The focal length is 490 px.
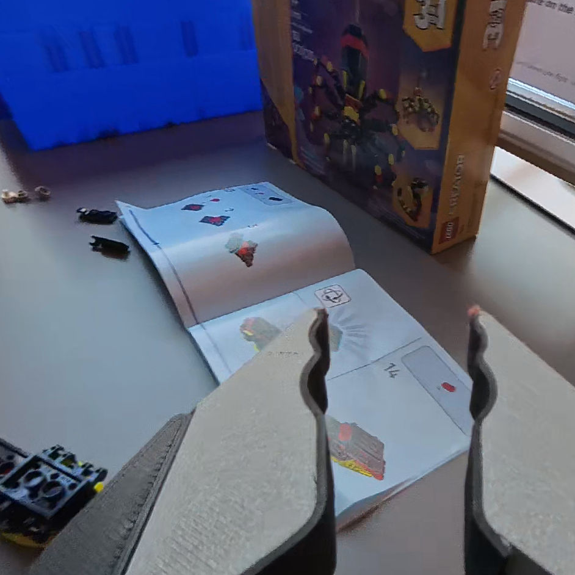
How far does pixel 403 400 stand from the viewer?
0.707 ft

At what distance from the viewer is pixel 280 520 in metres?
0.07

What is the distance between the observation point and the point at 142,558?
0.225 ft

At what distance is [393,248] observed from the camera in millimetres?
315

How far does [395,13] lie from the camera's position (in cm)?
26.3

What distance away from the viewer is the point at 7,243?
1.131ft

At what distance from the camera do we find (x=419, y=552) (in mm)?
162

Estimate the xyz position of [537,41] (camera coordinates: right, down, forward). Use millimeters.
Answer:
(150, -143, 287)

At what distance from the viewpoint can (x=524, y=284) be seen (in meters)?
0.28

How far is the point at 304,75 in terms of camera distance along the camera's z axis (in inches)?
13.97
